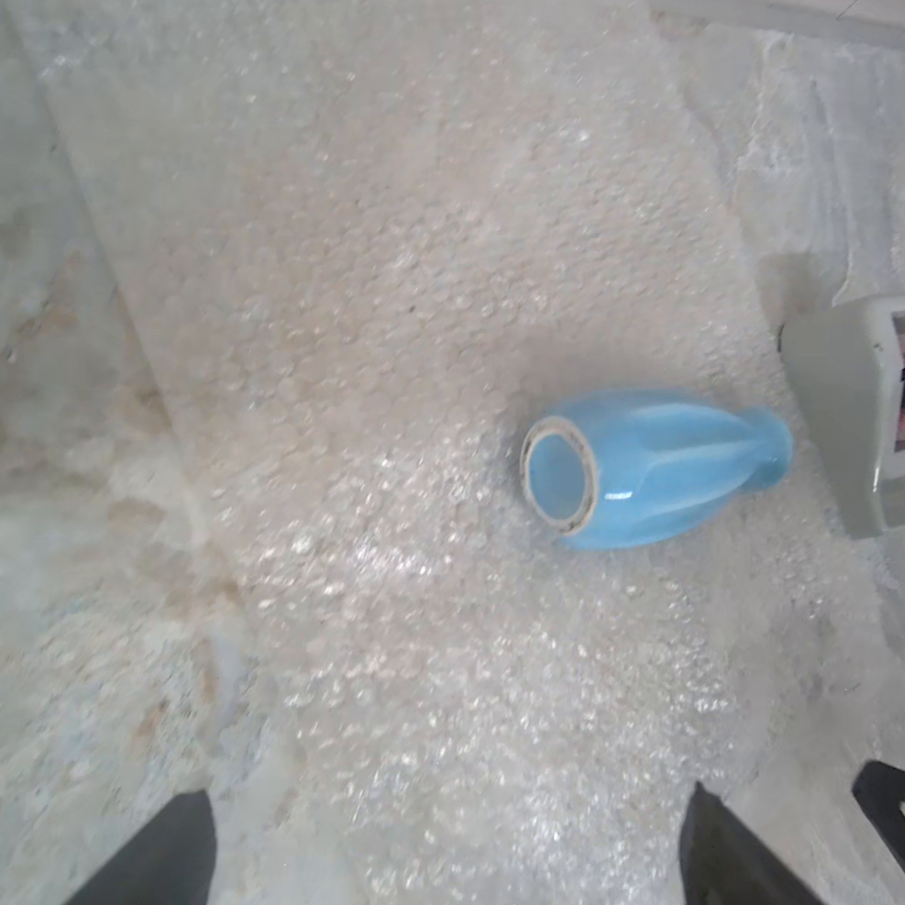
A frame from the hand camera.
Q1. how far in front of the tool tip is the blue vase near x=649, y=467, along the approach
Tell me briefly.
A1. 139 mm more.

Q2. Report the horizontal and vertical correction that brings the gripper in line with the bubble wrap near x=403, y=218. Reply in plain English.
A2. Needs 21 mm to the left and 53 mm up to point at the bubble wrap near x=403, y=218.

Q3. Lateral offset direction of the blue vase near x=649, y=467 relative to the TCP: left or right? Tell me briefly.
A3. Looks like right.

Q4. How big is the gap between the gripper tips and the grey tape dispenser near x=860, y=419? Tell me briefly.
A4. roughly 304 mm

Q5. How much more forward travel do the fingers need to be level with the bubble wrap near x=403, y=218? Tell me briefly.
A5. 201 mm more.

